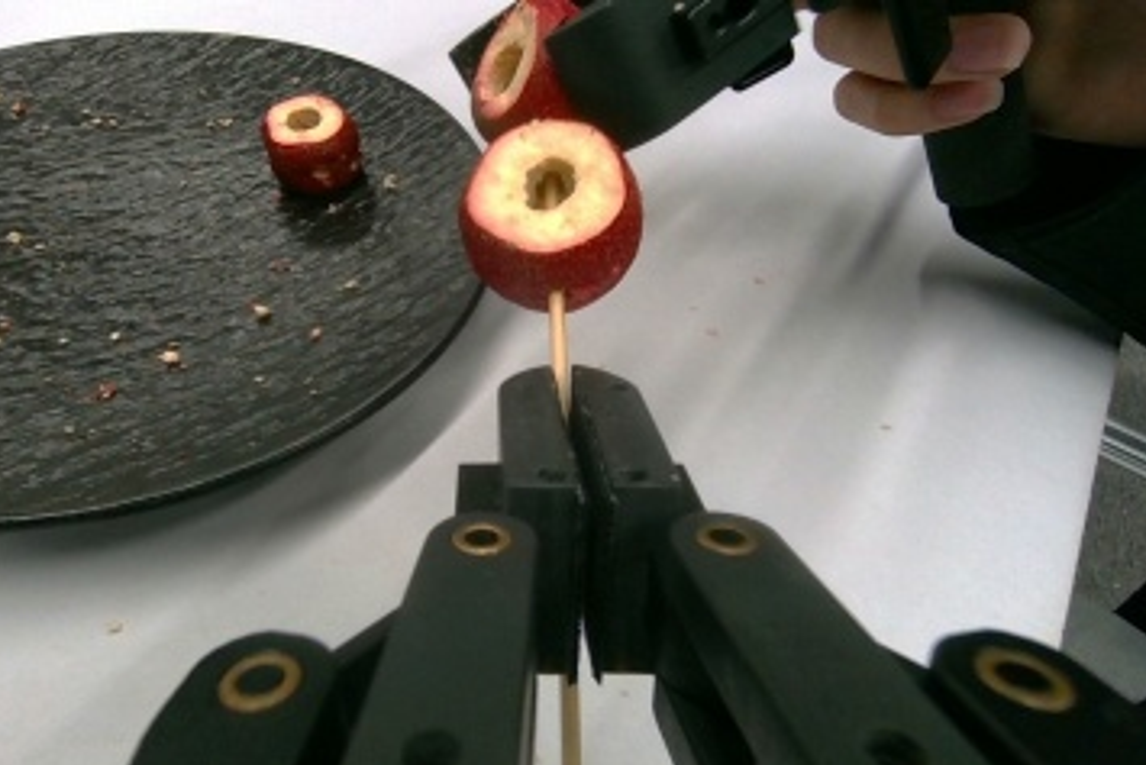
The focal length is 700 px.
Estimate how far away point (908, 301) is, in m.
0.23
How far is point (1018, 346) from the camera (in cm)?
21.8
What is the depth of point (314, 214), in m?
0.22
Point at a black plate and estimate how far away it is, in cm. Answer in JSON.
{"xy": [56, 227], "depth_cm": 20.4}
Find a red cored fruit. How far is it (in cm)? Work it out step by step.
Position in the image: (550, 217)
Edges: (460, 214), (640, 214)
Span in pixels = 640 - 460 = 180 px
Real span ~ 2.6 cm
Depth = focal length * real span / span in pixels = 700 * 2.6 / 180 = 10.1 cm
